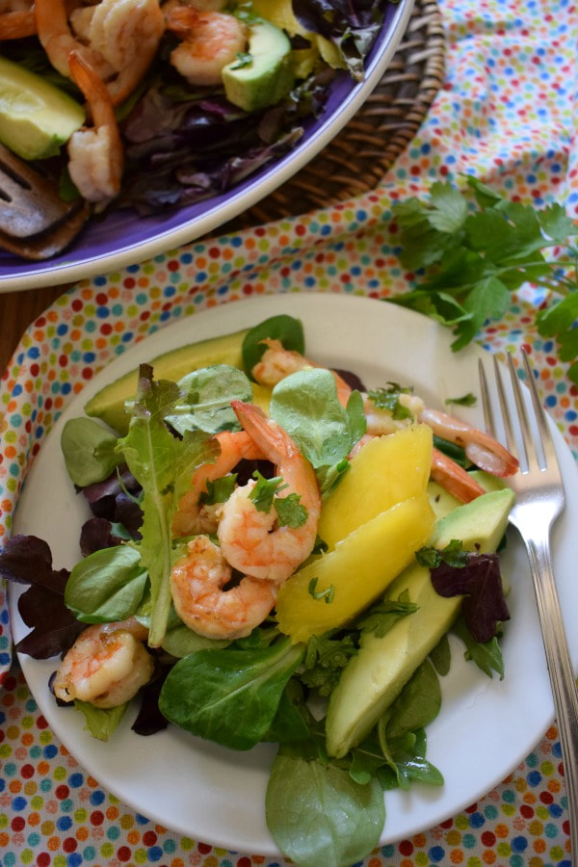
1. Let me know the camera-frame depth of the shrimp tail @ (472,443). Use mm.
457
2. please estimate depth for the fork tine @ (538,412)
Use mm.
463
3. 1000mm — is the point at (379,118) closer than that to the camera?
yes
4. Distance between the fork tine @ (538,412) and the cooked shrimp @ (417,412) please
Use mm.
46
